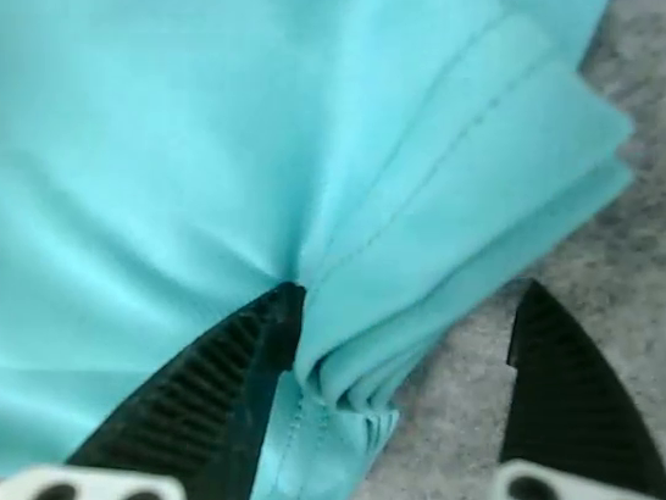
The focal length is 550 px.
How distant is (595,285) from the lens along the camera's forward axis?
0.372 ft

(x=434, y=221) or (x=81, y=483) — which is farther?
(x=434, y=221)

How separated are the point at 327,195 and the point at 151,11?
4.7cm

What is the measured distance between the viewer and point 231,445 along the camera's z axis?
0.298ft

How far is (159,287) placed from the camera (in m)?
0.131

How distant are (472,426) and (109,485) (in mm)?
94

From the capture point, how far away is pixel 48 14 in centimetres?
9.8

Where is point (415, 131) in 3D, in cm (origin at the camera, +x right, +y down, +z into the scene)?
(1.5, -2.2, 10.1)

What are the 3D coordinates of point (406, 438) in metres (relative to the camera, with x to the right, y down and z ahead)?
(0.019, 0.049, 0.147)

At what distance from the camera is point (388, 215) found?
0.355 ft

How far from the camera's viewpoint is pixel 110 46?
0.331ft

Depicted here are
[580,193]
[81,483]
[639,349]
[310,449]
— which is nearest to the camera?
[81,483]

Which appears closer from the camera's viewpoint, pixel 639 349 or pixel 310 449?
pixel 639 349

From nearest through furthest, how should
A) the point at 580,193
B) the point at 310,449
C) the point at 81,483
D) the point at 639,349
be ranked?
the point at 81,483 < the point at 580,193 < the point at 639,349 < the point at 310,449

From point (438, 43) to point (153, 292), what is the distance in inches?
3.34

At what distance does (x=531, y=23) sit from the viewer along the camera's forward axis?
8.8 cm

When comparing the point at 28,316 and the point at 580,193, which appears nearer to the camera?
the point at 580,193

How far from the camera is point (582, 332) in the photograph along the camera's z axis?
0.103 meters

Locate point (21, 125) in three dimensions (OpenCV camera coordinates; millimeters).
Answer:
(-64, -26, 111)

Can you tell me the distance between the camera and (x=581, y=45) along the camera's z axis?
8.8 centimetres

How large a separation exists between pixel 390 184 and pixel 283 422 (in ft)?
0.233

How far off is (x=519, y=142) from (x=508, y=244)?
2.1 cm

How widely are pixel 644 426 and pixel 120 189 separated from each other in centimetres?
10.5
